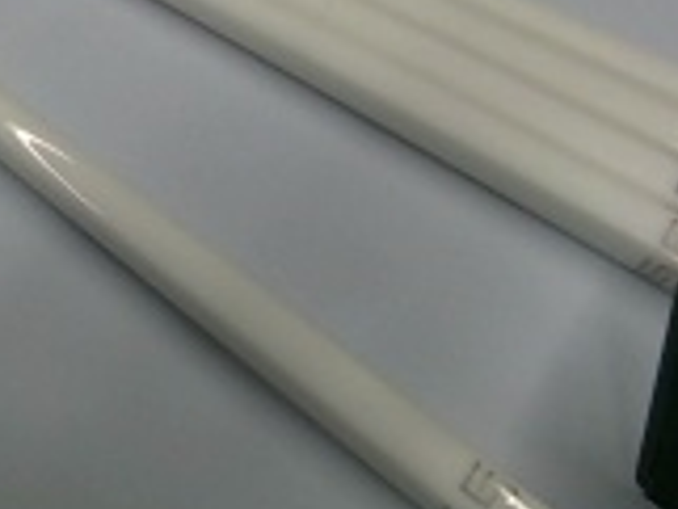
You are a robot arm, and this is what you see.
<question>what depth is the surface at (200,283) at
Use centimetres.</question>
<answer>~10.7 centimetres.</answer>
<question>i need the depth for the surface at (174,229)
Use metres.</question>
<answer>~0.110 metres.</answer>
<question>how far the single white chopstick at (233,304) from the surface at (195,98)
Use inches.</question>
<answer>~1.2 inches.</answer>
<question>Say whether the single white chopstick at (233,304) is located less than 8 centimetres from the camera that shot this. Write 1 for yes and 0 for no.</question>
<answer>0</answer>
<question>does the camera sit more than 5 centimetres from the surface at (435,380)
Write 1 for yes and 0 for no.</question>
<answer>1</answer>
